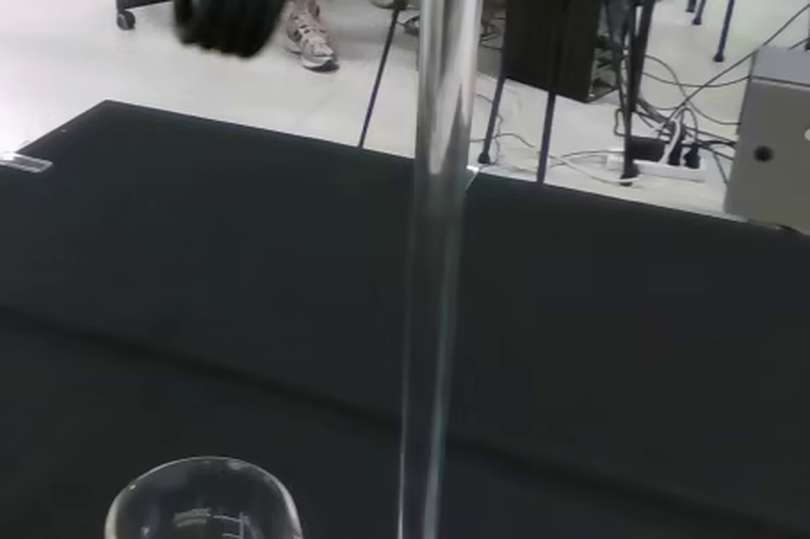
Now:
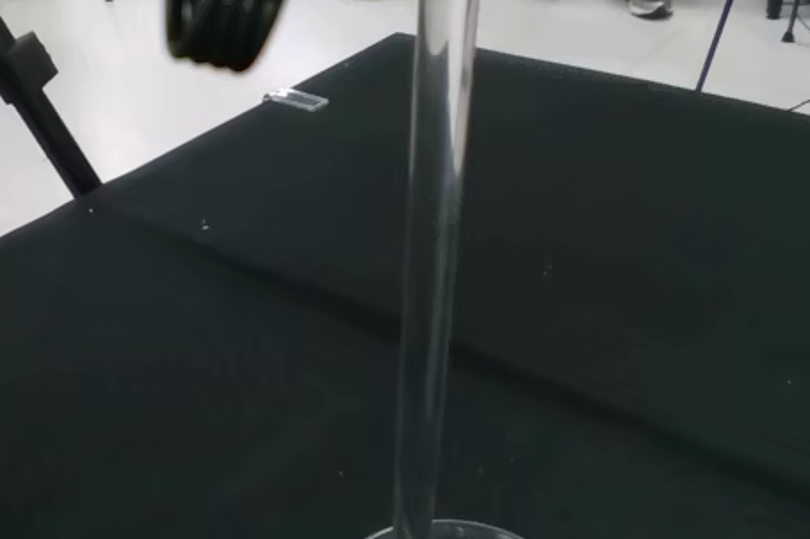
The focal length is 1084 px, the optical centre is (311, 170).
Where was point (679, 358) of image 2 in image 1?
[349, 353]
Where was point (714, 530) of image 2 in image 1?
[376, 470]
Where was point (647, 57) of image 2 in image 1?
[319, 107]
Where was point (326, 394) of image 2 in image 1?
[81, 407]
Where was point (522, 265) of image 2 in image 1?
[230, 293]
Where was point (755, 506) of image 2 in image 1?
[403, 450]
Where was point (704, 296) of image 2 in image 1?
[365, 306]
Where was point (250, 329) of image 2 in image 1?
[8, 363]
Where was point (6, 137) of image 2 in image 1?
out of view
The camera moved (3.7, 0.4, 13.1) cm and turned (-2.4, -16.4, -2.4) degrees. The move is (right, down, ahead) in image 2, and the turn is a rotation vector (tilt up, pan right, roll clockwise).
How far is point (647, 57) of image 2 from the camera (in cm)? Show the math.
Match in image 1: (319, 107)
Lens distortion: small
With the camera's turn undone = (319, 107) rotated by (2.4, 16.4, 2.4) degrees = (643, 64)
Disparity in y = 64 - 57 = 7 px, too small to triangulate
Estimated depth ≈ 271.3 cm
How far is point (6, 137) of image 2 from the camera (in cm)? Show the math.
Match in image 1: out of view, so can't triangulate
Estimated depth ≈ 252.4 cm
